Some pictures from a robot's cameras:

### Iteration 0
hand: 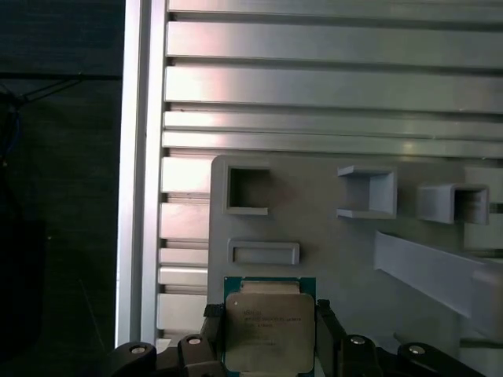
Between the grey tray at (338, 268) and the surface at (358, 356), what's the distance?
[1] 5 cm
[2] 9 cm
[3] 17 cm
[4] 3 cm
[3]
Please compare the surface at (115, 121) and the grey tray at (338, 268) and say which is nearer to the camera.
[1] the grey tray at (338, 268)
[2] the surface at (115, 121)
[1]

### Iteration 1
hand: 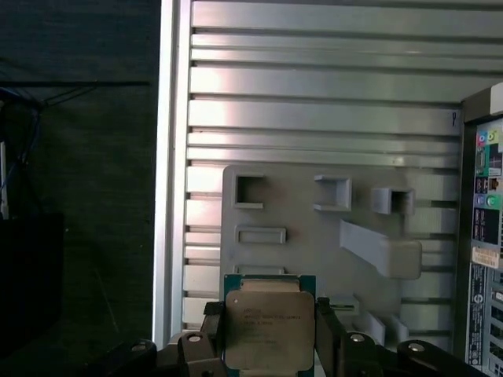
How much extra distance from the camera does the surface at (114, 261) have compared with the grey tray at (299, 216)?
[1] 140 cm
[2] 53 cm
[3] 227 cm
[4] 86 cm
[4]

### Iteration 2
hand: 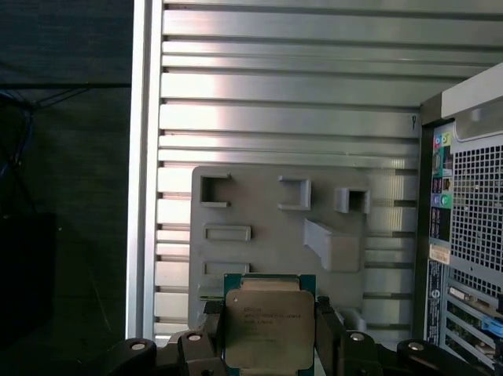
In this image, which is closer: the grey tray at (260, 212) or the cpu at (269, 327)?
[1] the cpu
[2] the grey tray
[1]

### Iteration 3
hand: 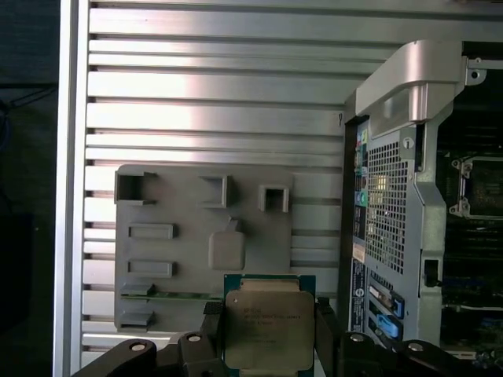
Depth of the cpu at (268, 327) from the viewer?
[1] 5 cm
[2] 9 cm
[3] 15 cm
[3]
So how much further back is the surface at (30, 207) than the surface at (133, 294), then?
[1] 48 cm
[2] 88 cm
[2]
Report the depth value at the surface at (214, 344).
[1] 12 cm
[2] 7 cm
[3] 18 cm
[1]
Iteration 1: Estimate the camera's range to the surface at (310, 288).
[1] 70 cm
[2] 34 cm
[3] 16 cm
[3]
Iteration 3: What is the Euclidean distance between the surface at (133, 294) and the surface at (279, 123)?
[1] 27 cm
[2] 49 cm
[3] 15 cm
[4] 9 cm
[1]
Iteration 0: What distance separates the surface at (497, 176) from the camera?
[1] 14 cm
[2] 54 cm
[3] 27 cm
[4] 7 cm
[3]
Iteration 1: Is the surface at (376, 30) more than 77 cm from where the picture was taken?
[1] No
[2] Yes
[1]
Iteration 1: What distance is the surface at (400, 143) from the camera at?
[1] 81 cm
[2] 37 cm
[2]
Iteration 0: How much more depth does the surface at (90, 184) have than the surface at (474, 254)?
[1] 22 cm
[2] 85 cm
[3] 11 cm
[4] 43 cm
[2]
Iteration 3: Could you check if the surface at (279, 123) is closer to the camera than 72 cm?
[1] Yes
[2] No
[1]
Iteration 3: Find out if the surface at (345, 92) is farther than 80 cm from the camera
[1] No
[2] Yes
[1]
